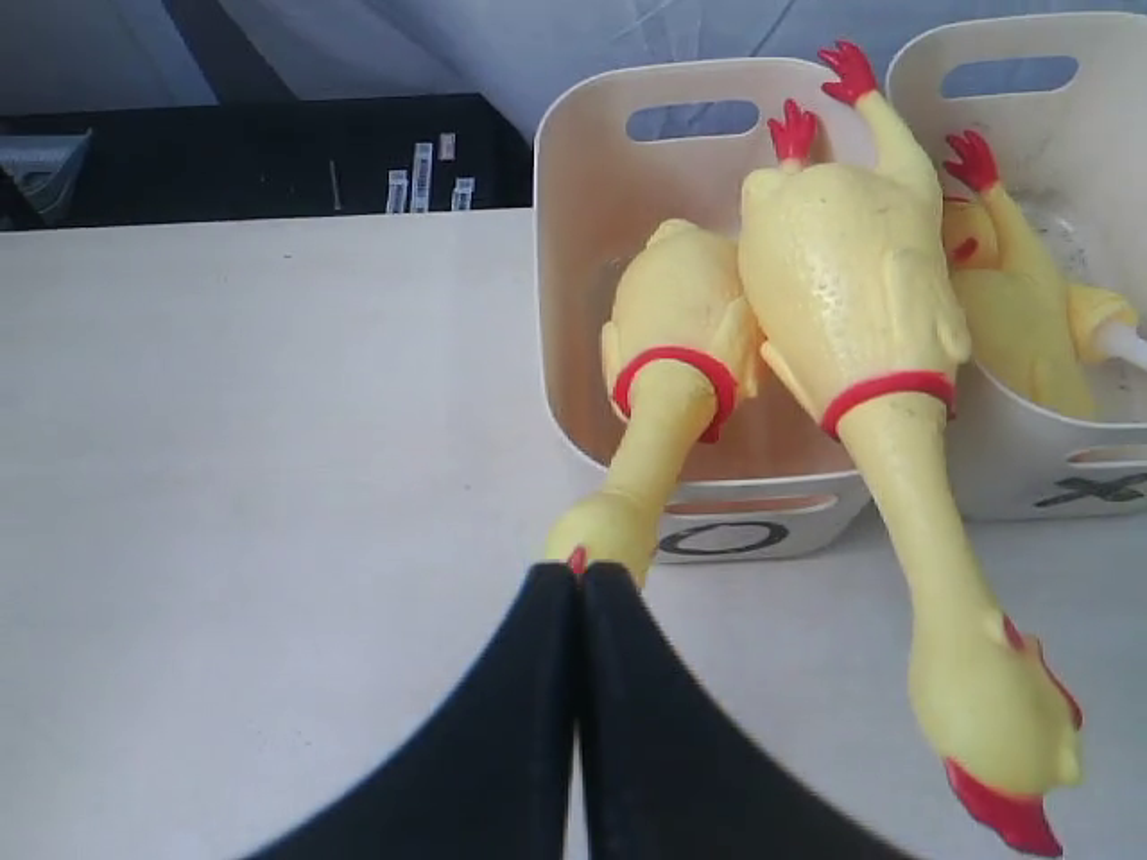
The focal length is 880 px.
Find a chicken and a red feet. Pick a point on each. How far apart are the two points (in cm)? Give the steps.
Chicken: at (850, 294), depth ≈ 35.6 cm
Red feet: at (794, 133), depth ≈ 48.5 cm
Difference in the image plane ≈ 10.2 cm
Depth difference = 48.5 − 35.6 = 12.9 cm
Distance = √(difference in the image plane² + depth difference²) = √(10.2² + 12.9²) = 16.4 cm
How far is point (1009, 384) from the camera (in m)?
0.43
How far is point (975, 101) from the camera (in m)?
0.52
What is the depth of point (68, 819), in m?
0.45
